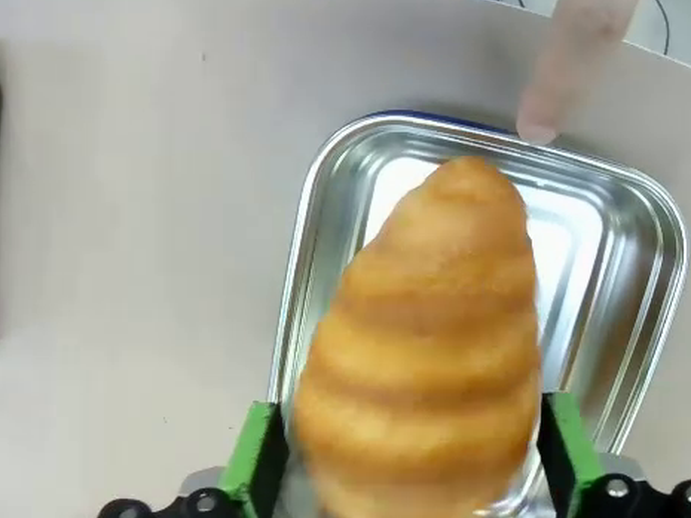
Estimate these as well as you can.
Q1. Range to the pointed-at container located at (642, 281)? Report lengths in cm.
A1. approximately 18.3 centimeters

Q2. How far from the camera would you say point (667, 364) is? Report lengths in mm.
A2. approximately 190 millimeters

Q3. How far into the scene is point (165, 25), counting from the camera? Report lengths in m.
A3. approximately 0.229 meters

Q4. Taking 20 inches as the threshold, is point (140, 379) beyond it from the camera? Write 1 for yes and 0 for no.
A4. 0

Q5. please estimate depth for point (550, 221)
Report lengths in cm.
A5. approximately 19.7 centimeters

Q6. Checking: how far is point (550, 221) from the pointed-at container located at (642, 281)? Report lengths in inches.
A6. approximately 1.7 inches

